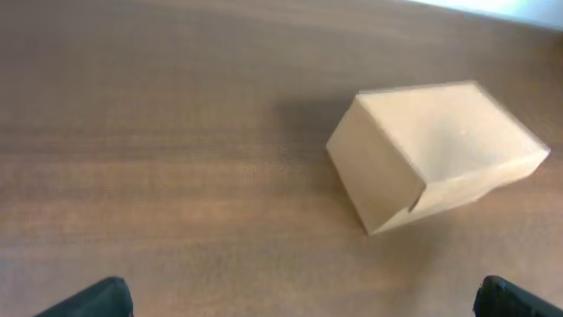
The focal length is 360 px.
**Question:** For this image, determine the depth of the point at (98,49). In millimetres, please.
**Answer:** 467 millimetres

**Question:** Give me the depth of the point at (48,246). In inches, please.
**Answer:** 13.0 inches

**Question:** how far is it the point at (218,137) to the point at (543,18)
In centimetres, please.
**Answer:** 91.2 centimetres

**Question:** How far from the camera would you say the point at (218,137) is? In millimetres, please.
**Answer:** 439 millimetres

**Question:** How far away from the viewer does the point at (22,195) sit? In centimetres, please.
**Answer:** 34.9 centimetres

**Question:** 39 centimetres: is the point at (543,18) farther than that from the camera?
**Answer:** yes

